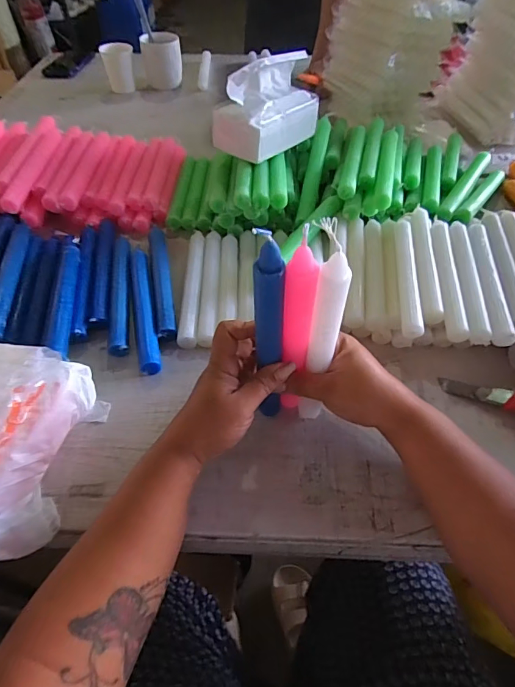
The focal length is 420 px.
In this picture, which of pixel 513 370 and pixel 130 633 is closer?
pixel 130 633

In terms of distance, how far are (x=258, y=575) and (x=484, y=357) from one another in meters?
0.838

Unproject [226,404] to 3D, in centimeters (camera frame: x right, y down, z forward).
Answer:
(-2.5, 4.8, 33.8)

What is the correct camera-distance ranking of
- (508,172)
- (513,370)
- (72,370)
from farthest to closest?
(508,172) → (513,370) → (72,370)

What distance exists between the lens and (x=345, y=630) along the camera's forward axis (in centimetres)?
47.7

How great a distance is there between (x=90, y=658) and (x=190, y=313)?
0.325m

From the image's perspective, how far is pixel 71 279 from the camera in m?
0.511

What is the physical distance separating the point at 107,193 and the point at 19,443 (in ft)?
1.328

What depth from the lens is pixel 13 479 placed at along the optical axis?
34.4 cm

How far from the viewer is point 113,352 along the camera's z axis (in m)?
0.467

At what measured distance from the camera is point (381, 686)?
1.334 ft

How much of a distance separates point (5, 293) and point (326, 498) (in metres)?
0.423

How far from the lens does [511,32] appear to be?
727 mm

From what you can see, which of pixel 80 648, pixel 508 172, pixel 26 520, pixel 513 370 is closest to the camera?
pixel 80 648

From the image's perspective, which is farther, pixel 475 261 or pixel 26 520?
pixel 475 261

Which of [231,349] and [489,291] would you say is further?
[489,291]

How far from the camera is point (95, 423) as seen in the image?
0.424 metres

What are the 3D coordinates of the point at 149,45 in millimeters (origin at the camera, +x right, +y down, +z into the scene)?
(-235, -647, 923)

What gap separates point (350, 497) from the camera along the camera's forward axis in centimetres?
38.0

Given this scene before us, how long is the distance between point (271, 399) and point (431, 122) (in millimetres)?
791

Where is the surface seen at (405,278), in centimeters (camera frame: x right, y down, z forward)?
(16.9, -7.4, 48.6)

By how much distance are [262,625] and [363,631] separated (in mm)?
672

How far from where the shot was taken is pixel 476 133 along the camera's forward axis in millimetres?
801
